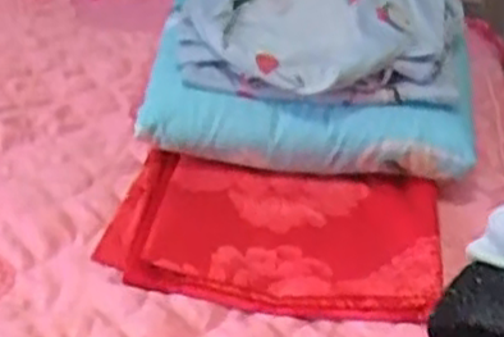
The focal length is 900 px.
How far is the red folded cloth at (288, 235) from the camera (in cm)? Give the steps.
Endpoints: (109, 224), (441, 259)
Actual span: about 32.5 cm
Span in pixels = sqrt((441 - 109)^2 + (259 - 224)^2) = 334 px
Depth = focal length * actual span / span in pixels = 900 * 32.5 / 334 = 87.6 cm
